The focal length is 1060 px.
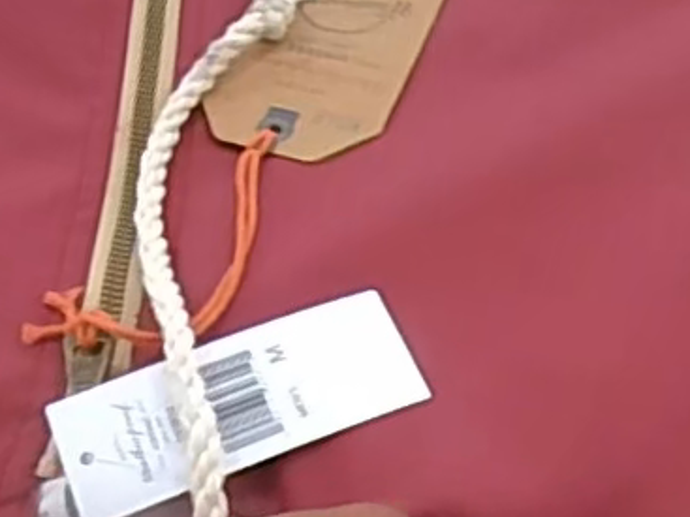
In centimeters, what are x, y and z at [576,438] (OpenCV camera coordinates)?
(5.2, 4.0, 23.6)

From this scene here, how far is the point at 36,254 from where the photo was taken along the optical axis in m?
0.279

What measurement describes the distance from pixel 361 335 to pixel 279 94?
0.305 feet

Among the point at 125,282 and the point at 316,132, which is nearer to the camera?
the point at 125,282

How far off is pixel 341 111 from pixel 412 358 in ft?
0.297

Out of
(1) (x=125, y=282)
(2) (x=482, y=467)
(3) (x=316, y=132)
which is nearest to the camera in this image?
(2) (x=482, y=467)

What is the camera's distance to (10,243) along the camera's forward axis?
10.99 inches

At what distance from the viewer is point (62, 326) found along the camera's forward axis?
0.867 ft

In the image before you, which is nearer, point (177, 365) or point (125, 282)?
point (177, 365)

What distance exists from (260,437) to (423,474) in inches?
1.48

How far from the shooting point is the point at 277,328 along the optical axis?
0.257m

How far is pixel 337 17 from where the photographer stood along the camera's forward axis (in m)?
0.337

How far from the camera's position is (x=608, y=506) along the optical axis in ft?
0.747

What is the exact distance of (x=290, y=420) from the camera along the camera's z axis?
0.797ft

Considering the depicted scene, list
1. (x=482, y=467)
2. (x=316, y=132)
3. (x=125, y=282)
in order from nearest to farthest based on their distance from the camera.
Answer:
(x=482, y=467) < (x=125, y=282) < (x=316, y=132)

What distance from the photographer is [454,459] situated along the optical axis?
0.239m

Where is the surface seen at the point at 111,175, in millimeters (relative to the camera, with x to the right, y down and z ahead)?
(-66, -23, 303)

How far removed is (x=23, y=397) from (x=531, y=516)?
0.397 ft

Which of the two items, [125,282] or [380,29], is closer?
[125,282]

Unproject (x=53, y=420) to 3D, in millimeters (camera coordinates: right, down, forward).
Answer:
(-65, 36, 242)

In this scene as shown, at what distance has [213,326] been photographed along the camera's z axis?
25.7 centimetres

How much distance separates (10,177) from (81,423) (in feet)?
0.287
